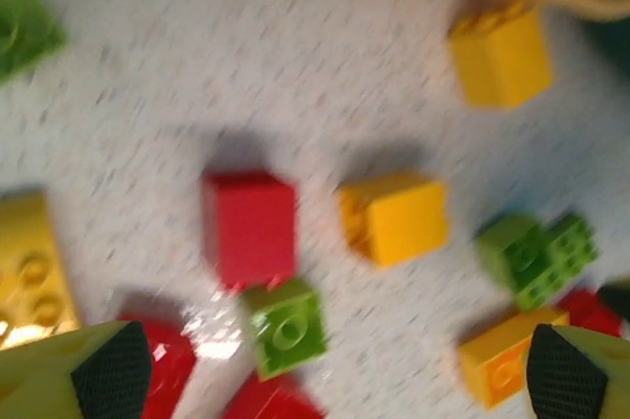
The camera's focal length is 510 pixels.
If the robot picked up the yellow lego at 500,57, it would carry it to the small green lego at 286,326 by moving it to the left in the frame.
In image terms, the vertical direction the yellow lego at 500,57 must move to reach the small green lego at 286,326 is down.
